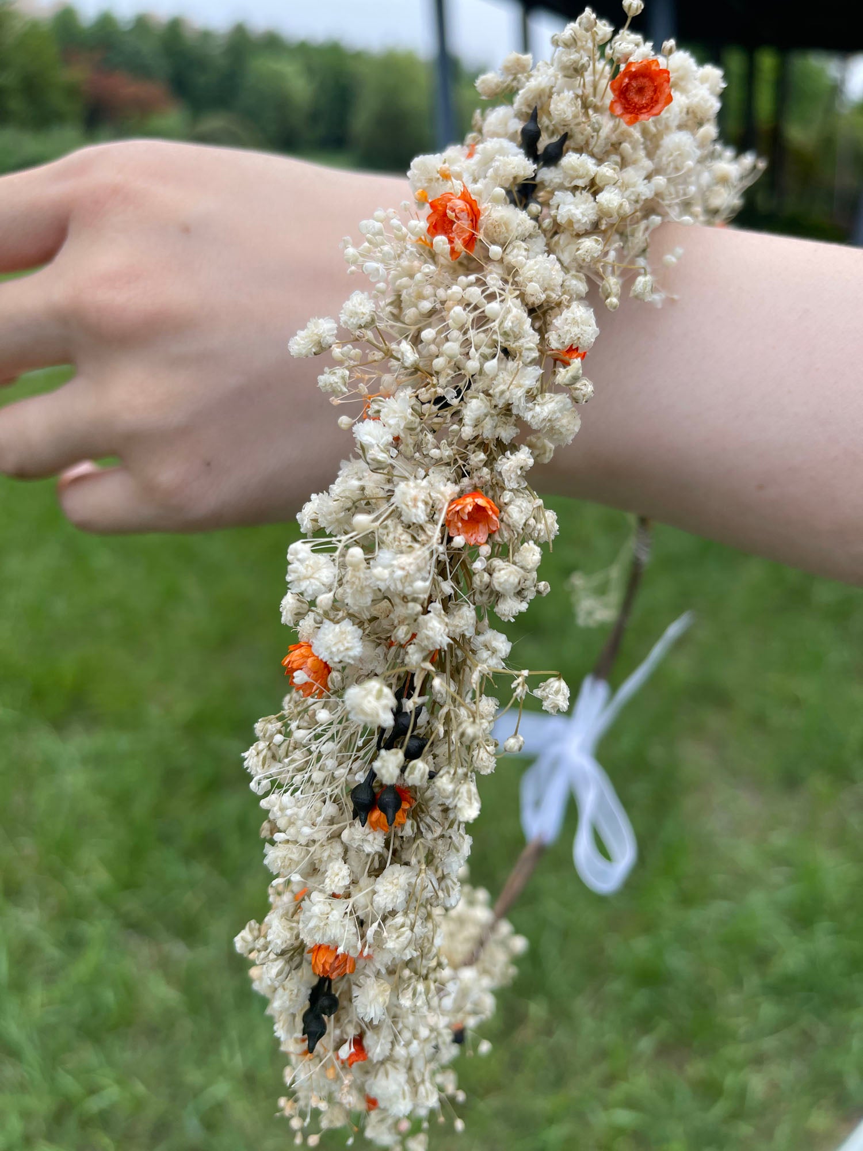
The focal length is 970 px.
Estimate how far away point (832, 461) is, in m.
0.179
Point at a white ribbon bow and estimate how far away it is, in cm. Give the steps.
Position in the image: (584, 774)
Edge pixels: (575, 869), (683, 613)
Size in the image = sqrt((683 - 575)^2 + (869 - 613)^2) = 278 px
Real size ≈ 8.3 cm
Depth = focal length * real size / size in the image = 970 * 8.3 / 278 = 29.0 cm
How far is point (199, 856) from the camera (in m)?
0.383
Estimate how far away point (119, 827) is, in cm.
38.5
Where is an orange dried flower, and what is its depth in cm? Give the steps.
Position in the image: (454, 221)
Edge pixels: (447, 192), (460, 254)
Size in the image = sqrt((460 - 447)^2 + (254 - 192)^2) = 63 px
Real size ≈ 1.0 cm
Depth = focal length * real size / size in the image = 970 * 1.0 / 63 = 15.4 cm
